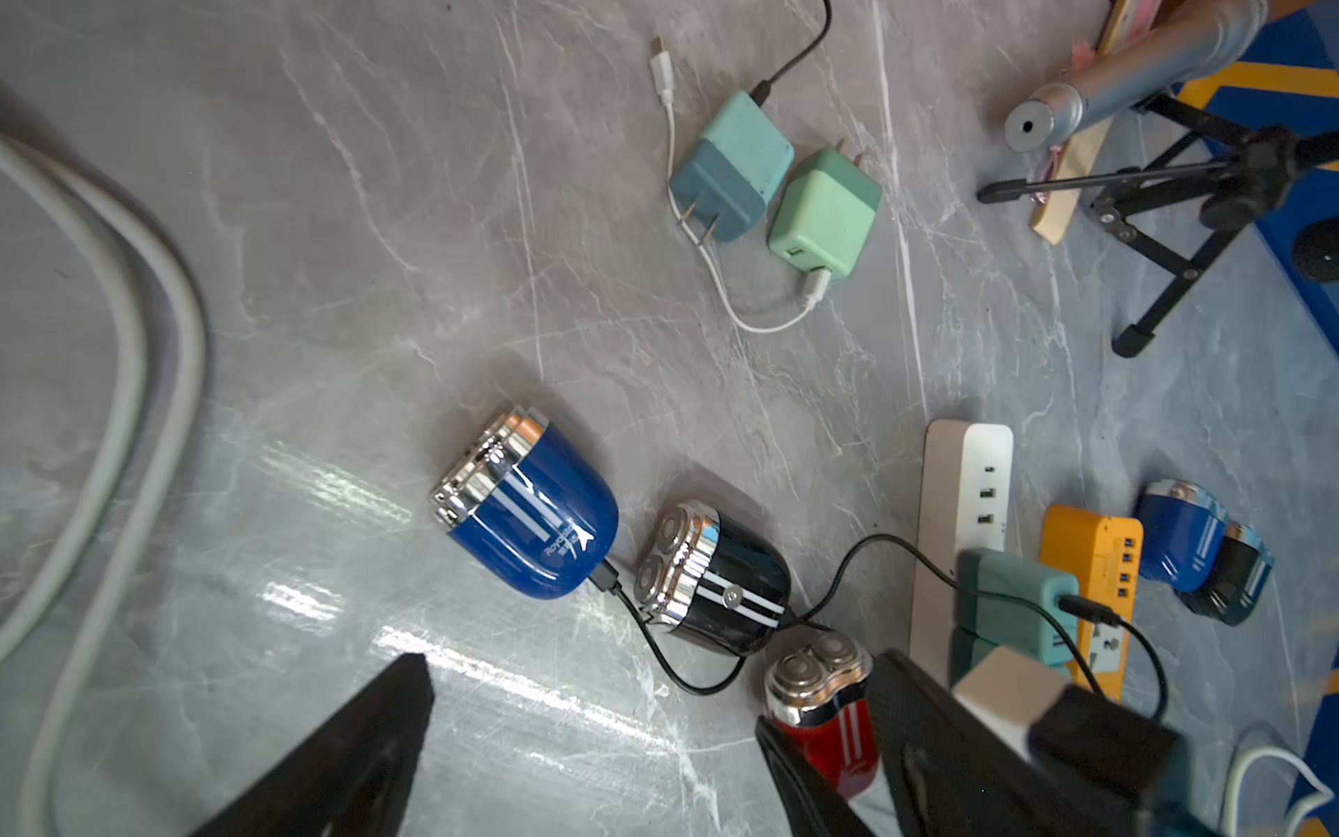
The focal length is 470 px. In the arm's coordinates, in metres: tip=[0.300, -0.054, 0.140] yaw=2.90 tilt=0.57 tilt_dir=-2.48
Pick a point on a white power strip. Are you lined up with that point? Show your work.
White power strip: pixel (969, 451)
Spot straight below the gripper: (565, 539)
Error right in the image ≈ 0.227 m
Error up in the image ≈ 0.022 m
Image right, in the arm's axes = (cos(yaw), sin(yaw)) = (cos(2.90), sin(2.90)) = (-0.971, 0.239)
Image up, in the arm's axes = (-sin(yaw), cos(yaw)) = (-0.239, -0.971)
Move = error right × image right + error up × image up = 0.227 × (-0.971, 0.239) + 0.022 × (-0.239, -0.971) = (-0.226, 0.033) m
Goal = tip + move = (0.300, -0.054) + (-0.226, 0.033) = (0.074, -0.021) m
Distance to move = √((-0.226)² + 0.033²) = 0.228 m
Lined up (within 0.02 m)? 0.228 ≥ 0.02, so no
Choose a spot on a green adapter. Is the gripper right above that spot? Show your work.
Green adapter: pixel (830, 201)
Spot straight below the gripper: (565, 539)
Error right in the image ≈ 0.128 m
Error up in the image ≈ 0.139 m
Image right, in the arm's axes = (cos(yaw), sin(yaw)) = (cos(2.90), sin(2.90)) = (-0.971, 0.239)
Image up, in the arm's axes = (-sin(yaw), cos(yaw)) = (-0.239, -0.971)
Move = error right × image right + error up × image up = 0.128 × (-0.971, 0.239) + 0.139 × (-0.239, -0.971) = (-0.158, -0.104) m
Goal = tip + move = (0.300, -0.054) + (-0.158, -0.104) = (0.142, -0.158) m
Distance to move = √((-0.158)² + (-0.104)²) = 0.189 m
Lined up (within 0.02 m)? 0.189 ≥ 0.02, so no
